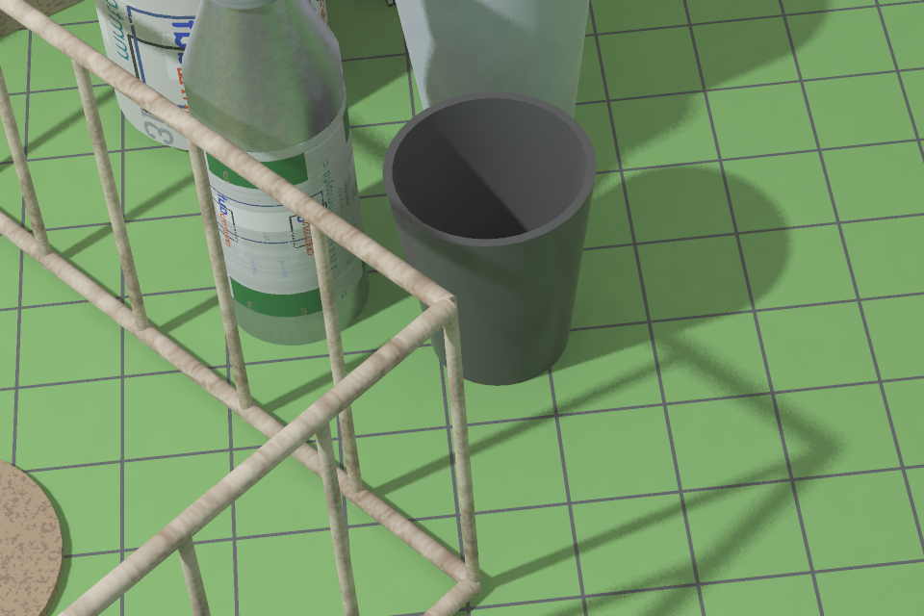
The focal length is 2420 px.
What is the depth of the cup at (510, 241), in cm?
81.2
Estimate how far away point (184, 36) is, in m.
0.829
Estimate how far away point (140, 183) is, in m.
0.873
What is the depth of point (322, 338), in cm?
81.9
